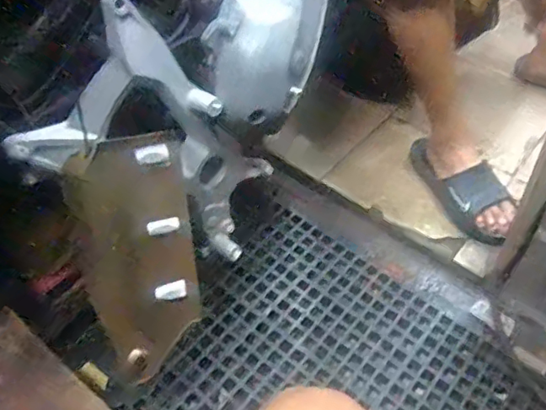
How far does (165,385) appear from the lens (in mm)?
877

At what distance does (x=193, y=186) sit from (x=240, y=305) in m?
0.24

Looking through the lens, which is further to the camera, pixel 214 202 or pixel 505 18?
pixel 505 18

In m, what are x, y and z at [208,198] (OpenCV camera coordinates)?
(-0.095, -0.011, 0.855)

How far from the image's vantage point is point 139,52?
26.87 inches

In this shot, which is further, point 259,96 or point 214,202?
point 214,202

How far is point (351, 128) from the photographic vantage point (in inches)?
46.90

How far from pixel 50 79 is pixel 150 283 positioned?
27.9 centimetres

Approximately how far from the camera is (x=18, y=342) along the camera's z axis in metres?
0.71

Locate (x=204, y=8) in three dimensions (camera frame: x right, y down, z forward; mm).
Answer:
(-94, -269, 756)

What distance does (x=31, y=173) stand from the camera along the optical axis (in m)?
0.67

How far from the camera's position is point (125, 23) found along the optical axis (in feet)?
2.15

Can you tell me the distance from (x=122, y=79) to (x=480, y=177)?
664mm

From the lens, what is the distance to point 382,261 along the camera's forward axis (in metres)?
1.00

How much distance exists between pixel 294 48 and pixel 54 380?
49.7cm

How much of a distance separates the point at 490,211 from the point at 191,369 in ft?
1.88

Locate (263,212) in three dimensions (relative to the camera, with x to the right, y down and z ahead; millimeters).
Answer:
(-16, 12, 1063)

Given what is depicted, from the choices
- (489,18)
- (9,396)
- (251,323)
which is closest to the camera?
(9,396)

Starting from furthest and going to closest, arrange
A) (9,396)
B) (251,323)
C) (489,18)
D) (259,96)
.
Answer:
(489,18) → (251,323) → (259,96) → (9,396)

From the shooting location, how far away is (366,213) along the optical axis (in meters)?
1.07

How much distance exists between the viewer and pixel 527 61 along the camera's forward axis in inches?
51.08

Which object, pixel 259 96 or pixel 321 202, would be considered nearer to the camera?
pixel 259 96

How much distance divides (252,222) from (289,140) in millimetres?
216
